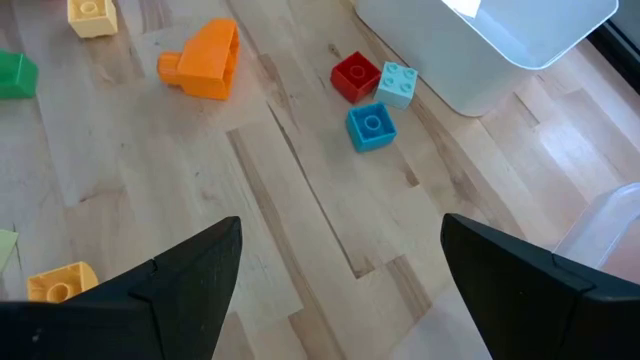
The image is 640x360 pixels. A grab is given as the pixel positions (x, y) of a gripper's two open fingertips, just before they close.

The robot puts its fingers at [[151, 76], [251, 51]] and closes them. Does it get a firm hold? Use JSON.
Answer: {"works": true}

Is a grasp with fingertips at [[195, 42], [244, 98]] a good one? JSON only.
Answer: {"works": true}

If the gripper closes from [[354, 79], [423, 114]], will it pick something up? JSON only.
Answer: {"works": false, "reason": "misses"}

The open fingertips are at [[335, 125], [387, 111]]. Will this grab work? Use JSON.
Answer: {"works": true}

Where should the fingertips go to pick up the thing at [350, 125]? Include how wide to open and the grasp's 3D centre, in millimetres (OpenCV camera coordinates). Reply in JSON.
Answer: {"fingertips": [[332, 114], [403, 153]], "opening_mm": 71, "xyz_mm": [43, -39, 283]}

